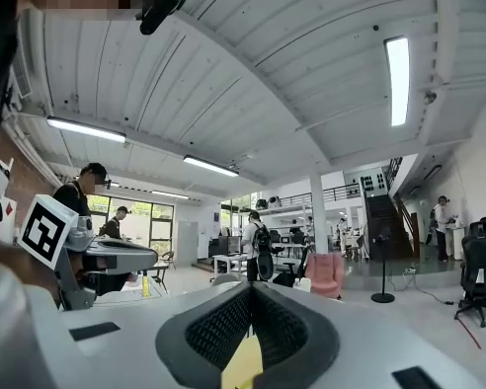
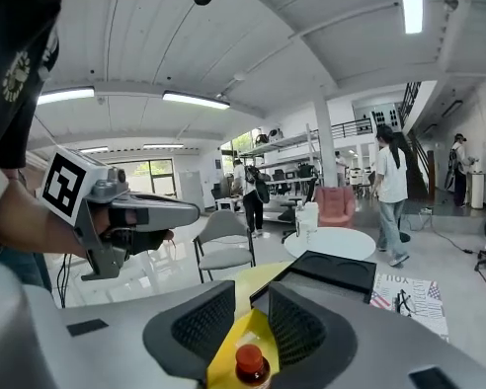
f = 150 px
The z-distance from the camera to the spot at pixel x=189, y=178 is 5.6 meters.
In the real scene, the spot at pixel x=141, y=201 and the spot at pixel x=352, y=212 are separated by 2.3 meters, point to point.
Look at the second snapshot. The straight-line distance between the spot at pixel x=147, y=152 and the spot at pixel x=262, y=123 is 4.3 meters.
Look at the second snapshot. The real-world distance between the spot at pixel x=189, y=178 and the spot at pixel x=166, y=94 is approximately 3.9 meters.
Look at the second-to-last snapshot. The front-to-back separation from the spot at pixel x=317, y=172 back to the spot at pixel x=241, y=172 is 0.5 meters.
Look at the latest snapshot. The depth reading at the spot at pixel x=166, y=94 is 1.9 meters.
